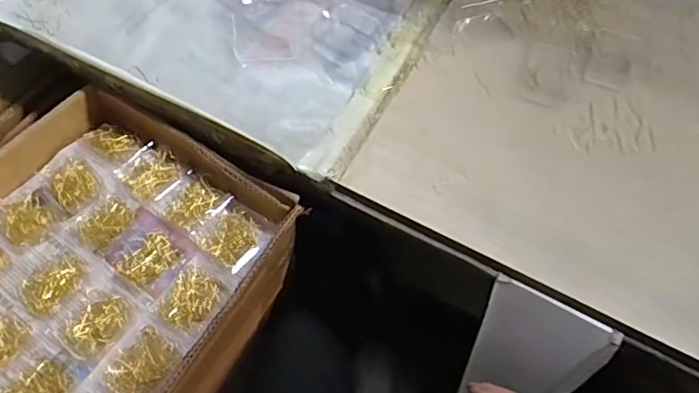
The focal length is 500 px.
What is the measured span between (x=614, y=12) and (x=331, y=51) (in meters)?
0.404

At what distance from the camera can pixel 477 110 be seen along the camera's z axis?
2.047 feet

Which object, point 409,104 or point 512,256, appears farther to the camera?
point 409,104

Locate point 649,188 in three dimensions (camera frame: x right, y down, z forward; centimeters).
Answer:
(32.9, -0.6, 64.4)

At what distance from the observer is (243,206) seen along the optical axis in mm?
555

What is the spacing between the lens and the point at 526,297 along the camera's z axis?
1.788 ft

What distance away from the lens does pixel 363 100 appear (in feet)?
2.004

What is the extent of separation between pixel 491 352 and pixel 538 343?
0.224ft

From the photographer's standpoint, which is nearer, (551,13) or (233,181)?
(233,181)

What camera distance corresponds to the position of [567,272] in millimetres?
534

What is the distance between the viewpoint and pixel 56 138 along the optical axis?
558 mm

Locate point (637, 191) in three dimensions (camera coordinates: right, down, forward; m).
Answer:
(0.314, -0.003, 0.638)

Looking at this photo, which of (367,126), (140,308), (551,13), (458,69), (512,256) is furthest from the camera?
(551,13)

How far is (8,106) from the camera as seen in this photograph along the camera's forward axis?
62.2 cm

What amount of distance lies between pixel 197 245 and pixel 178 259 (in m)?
0.025

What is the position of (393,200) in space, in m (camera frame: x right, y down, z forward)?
(0.042, 0.005, 0.541)

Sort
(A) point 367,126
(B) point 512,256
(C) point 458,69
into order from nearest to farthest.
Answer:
(B) point 512,256
(A) point 367,126
(C) point 458,69

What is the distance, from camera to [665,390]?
84.2 centimetres

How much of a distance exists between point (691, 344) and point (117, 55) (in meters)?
0.654

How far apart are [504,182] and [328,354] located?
27.6 cm

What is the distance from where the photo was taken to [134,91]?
0.568 m

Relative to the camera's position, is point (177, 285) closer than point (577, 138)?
Yes

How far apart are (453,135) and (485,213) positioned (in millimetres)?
93
